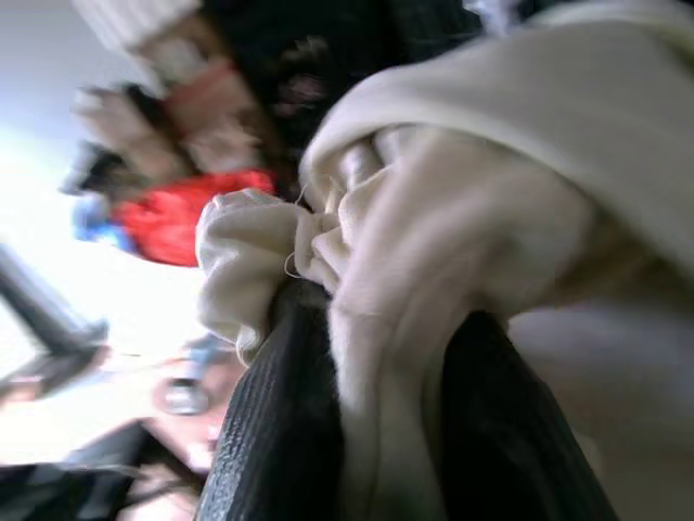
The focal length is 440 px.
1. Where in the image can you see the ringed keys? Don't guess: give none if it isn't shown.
none
2. What's the depth of the cream garment located at (434, 271) in this frame? (in centimetres) Round it. Write numbers in words. Don't guess: give none if it isn't shown.
Six centimetres
